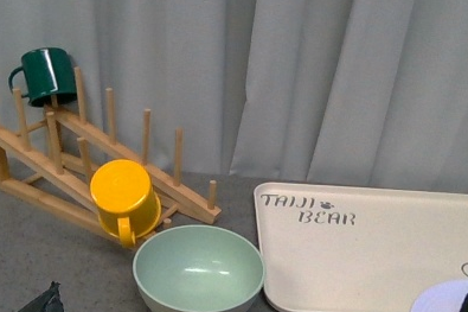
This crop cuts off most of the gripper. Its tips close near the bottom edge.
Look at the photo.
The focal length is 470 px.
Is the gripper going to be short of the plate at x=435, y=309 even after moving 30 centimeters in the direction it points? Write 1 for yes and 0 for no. 0
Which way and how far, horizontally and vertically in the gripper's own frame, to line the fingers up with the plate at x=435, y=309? Right: 190 millimeters, then down: 212 millimeters.
